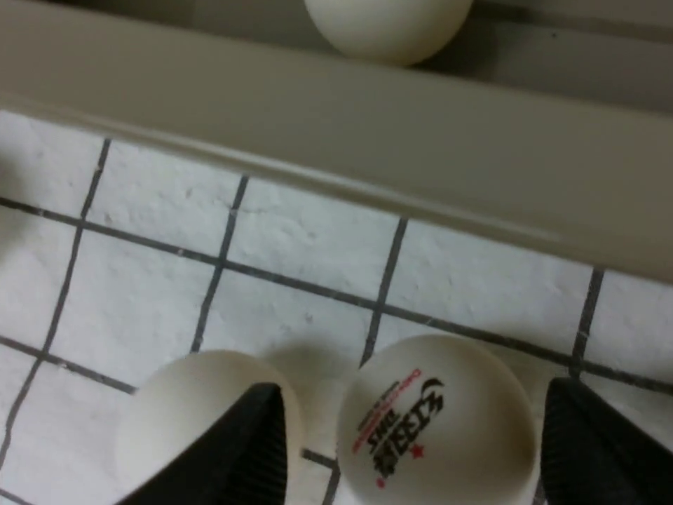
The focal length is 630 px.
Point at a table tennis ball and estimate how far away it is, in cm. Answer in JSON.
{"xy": [393, 32], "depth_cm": 13.9}
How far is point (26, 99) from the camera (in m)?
0.08
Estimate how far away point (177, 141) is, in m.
0.07
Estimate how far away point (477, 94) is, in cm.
6.4
